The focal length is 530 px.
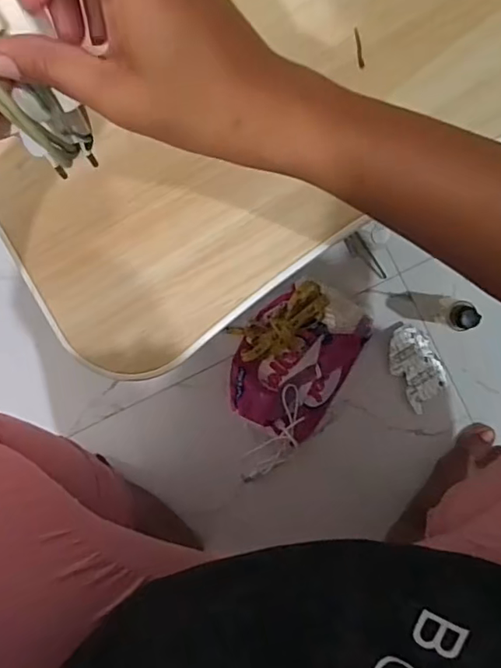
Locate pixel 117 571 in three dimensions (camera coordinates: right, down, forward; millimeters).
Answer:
(-92, 163, 362)

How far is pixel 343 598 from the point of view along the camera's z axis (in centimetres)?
28.2

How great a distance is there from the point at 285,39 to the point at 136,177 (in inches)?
5.61

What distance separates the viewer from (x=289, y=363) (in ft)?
2.078

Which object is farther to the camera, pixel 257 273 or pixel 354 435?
pixel 354 435

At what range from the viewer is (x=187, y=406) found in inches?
35.33

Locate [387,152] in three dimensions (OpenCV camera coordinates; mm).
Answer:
(62, -82, 240)

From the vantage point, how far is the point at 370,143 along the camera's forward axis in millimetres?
235

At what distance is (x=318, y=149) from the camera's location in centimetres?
22.5

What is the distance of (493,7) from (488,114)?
6.8 cm

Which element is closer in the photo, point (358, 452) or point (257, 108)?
point (257, 108)

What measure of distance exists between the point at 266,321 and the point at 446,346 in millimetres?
208

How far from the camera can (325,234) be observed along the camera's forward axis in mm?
382

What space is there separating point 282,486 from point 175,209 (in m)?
0.406

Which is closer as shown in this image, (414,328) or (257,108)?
(257,108)

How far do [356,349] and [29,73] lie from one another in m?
0.476

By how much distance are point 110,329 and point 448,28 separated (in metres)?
0.316

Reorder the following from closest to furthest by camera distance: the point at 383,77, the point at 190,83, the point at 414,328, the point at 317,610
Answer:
the point at 190,83 → the point at 317,610 → the point at 383,77 → the point at 414,328

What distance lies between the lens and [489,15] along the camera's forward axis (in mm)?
349

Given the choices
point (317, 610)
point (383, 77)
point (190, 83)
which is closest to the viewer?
point (190, 83)

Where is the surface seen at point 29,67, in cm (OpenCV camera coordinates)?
(-8.7, -10.6, 20.7)

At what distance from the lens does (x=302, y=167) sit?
0.230 metres

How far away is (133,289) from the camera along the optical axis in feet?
1.303
